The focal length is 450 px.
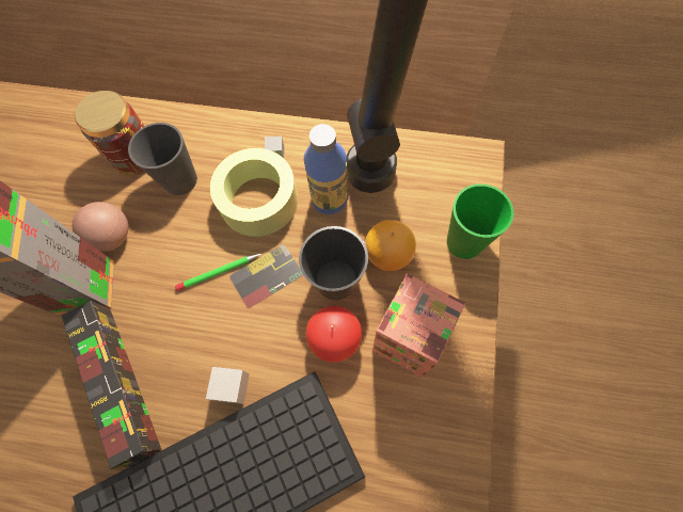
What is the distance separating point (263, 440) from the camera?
51.3cm

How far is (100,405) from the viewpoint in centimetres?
50.0

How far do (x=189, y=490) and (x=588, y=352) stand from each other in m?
1.03

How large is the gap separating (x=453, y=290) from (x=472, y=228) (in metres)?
0.09

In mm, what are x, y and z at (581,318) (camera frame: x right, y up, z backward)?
(632, -165, -1185)

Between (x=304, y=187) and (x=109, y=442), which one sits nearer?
(x=109, y=442)

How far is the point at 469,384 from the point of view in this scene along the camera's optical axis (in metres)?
0.54

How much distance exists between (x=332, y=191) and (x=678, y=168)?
1.28m

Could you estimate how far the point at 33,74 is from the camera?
3.939 feet

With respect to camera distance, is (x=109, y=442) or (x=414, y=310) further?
(x=109, y=442)

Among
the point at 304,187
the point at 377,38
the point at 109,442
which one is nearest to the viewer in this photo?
the point at 377,38

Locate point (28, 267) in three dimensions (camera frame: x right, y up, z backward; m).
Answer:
(-0.311, -0.011, -0.445)

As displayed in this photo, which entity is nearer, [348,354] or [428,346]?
[428,346]

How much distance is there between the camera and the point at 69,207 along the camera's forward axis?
2.135 feet

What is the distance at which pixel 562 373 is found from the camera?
3.722ft

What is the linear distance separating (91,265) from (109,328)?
81mm

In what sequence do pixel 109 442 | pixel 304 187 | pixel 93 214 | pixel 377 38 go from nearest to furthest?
pixel 377 38 < pixel 109 442 < pixel 93 214 < pixel 304 187

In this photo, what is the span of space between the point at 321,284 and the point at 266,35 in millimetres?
630

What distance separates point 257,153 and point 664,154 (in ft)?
4.37

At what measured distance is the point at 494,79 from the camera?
1483 mm

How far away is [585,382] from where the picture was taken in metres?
1.12

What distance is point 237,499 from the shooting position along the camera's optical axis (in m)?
0.49

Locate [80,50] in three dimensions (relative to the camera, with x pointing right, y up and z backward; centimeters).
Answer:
(-63.1, 49.7, -108.6)
